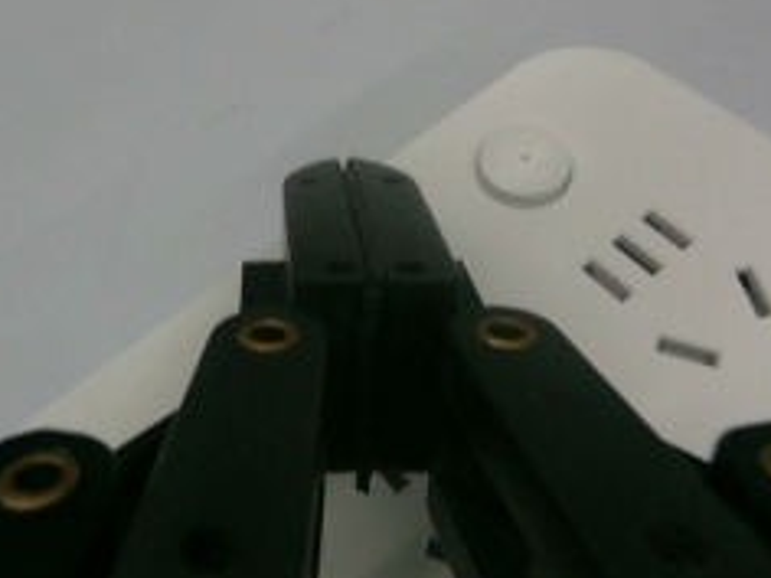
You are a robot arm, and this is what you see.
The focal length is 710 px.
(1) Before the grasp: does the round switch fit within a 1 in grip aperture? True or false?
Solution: true
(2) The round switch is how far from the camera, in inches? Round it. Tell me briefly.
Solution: 5 in.
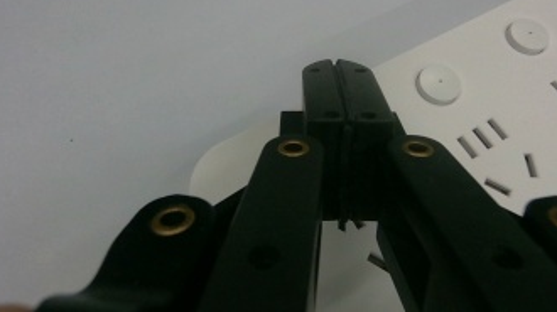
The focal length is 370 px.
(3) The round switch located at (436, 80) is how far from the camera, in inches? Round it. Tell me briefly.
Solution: 5 in.
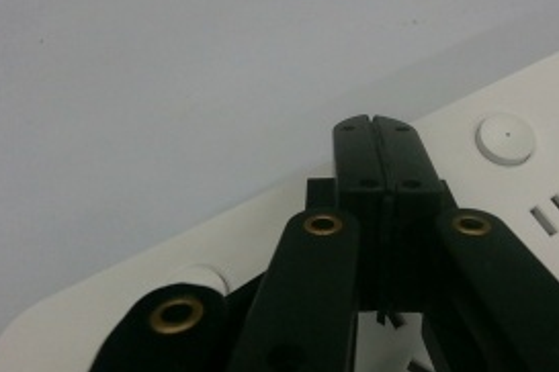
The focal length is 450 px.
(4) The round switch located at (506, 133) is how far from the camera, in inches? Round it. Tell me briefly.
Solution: 5 in.
